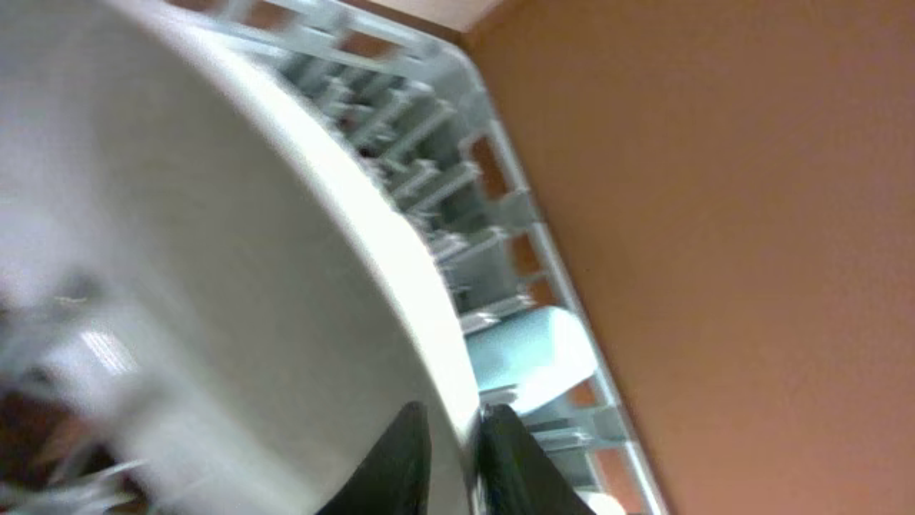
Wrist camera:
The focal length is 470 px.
Input: Checking: how far is the grey dishwasher rack at pixel 429,186 from my camera right now in centimeters?
Output: 42.8cm
Input: Tell me the sideways offset of the grey dishwasher rack at pixel 429,186 relative to the end effector. I need it in centimeters.
Output: left: 2.5cm
